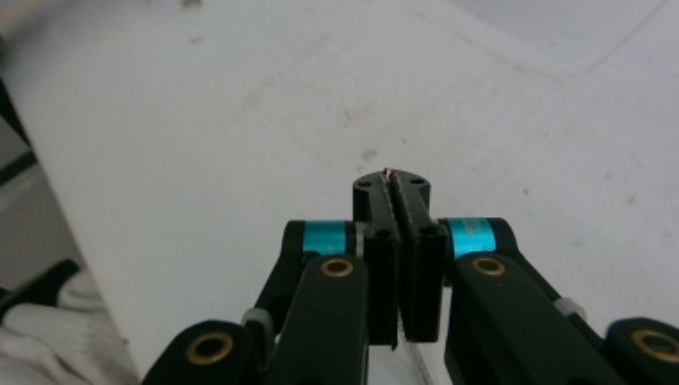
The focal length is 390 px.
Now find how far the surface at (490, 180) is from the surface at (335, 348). 6.4 inches.
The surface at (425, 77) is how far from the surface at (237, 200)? 5.3 inches.
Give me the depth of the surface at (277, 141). 9.4 inches.
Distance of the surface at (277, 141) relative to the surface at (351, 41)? 3.5 inches.
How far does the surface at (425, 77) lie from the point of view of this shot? 9.3 inches.
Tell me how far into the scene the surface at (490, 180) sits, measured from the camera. 7.6 inches.
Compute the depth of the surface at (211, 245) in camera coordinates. 8.5 inches.
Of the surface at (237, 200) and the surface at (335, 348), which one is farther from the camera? The surface at (237, 200).
